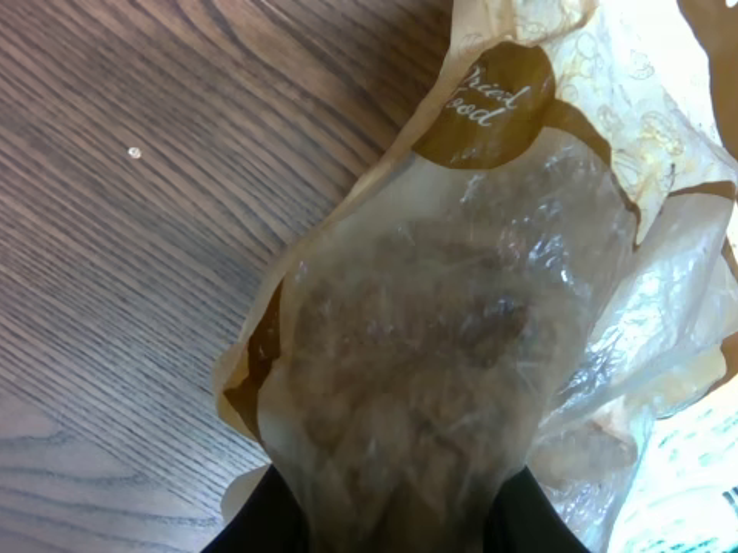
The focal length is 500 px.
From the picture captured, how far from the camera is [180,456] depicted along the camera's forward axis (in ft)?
0.618

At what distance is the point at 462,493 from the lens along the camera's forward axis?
6.5 cm

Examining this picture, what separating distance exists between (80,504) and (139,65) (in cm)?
16.1

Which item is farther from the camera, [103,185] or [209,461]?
[209,461]

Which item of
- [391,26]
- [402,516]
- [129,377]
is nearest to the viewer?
[402,516]

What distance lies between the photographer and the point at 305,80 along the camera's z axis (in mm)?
159

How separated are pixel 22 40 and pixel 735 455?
0.867ft

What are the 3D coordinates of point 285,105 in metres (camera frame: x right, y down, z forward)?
(-0.027, -0.055, 0.161)

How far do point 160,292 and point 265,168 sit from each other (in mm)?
56

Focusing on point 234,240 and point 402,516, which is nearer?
point 402,516

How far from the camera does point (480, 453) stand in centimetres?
6.7

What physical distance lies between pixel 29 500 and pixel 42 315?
0.075m

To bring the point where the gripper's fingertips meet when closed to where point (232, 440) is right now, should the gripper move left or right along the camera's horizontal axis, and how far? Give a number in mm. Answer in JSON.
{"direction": "left", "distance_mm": 54}

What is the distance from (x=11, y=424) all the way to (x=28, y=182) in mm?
89

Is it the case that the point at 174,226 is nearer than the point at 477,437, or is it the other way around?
the point at 477,437

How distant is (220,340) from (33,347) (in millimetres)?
66

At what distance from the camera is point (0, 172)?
0.544ft

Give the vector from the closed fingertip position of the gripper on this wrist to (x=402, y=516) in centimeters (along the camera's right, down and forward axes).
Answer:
(0.1, -0.3, -3.1)

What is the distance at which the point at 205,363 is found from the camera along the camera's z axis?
0.590 ft

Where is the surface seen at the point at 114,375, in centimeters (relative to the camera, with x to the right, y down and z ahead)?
(-9.0, 3.5, 18.1)

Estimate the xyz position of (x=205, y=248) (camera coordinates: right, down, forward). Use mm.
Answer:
(-55, -10, 171)

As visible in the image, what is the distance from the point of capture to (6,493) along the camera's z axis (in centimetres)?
19.2

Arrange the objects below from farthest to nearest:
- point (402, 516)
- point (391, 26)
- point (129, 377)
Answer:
point (129, 377) > point (391, 26) > point (402, 516)

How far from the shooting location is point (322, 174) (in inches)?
6.51

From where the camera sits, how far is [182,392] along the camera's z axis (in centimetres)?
18.2

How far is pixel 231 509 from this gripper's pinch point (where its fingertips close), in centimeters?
12.3

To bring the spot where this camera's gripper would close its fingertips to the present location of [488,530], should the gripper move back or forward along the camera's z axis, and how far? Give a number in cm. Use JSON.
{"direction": "back", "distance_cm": 2.8}
